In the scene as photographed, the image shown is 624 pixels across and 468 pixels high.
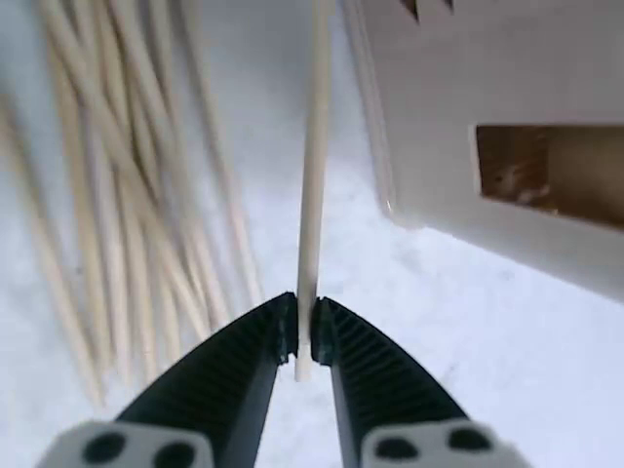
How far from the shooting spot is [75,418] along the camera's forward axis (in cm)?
16.0

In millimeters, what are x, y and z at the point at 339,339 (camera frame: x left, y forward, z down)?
(-5, 114, 27)

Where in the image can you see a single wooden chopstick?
(314, 175)

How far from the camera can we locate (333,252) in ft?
0.608

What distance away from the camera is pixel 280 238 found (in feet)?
0.569

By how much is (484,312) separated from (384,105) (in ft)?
0.419

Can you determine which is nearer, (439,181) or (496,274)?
(439,181)

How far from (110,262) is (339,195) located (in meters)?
0.089

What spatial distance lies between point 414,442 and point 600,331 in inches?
10.16

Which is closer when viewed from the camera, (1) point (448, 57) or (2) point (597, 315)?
(1) point (448, 57)

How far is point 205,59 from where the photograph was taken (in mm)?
146

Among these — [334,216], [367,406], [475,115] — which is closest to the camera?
[367,406]

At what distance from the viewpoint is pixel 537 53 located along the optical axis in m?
0.100

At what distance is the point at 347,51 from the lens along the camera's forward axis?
6.48 inches

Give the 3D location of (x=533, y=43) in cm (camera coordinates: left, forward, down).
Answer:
(-4.8, 9.9, -4.3)

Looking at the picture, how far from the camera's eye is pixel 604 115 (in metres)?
0.092

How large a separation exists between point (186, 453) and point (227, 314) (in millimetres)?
102

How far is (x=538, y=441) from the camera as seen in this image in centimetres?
28.1
